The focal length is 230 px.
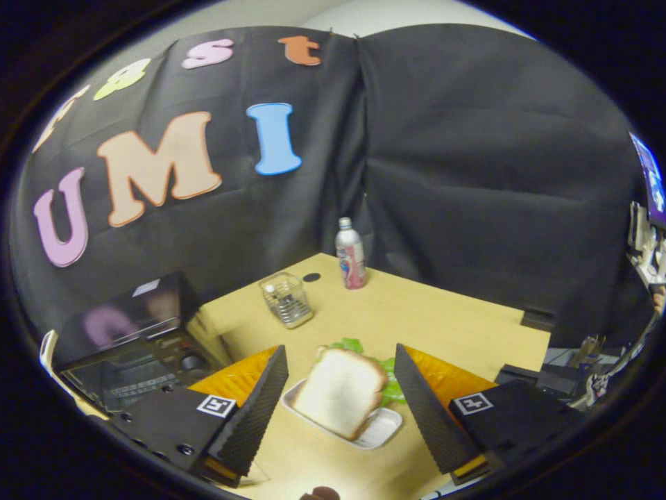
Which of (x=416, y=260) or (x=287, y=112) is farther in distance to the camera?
(x=416, y=260)

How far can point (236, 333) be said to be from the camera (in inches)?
17.81

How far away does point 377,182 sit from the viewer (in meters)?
0.954

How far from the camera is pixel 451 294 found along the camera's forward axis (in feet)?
1.469

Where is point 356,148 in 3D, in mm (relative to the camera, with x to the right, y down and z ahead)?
(98, -506, 899)

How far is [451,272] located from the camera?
2.782 ft

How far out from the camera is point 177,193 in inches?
21.04

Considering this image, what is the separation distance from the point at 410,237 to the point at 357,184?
351 mm

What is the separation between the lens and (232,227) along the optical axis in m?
0.678

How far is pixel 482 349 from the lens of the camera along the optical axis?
27.9 centimetres

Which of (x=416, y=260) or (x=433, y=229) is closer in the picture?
(x=433, y=229)

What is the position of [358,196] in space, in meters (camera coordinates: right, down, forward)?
(0.112, -0.275, 0.994)

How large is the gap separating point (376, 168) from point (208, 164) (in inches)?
26.68

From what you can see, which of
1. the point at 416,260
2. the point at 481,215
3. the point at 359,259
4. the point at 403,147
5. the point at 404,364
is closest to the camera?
the point at 404,364

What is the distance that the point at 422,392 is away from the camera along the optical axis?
0.265ft

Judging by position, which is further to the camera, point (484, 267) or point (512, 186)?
point (484, 267)

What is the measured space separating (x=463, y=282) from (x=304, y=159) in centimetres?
83.8

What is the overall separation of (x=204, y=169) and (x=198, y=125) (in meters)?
0.173

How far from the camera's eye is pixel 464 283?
0.813m

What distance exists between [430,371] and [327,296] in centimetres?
45.5

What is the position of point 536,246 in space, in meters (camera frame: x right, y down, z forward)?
(0.683, -0.023, 0.538)

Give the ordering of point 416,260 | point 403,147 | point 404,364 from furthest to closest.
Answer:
point 416,260 → point 403,147 → point 404,364
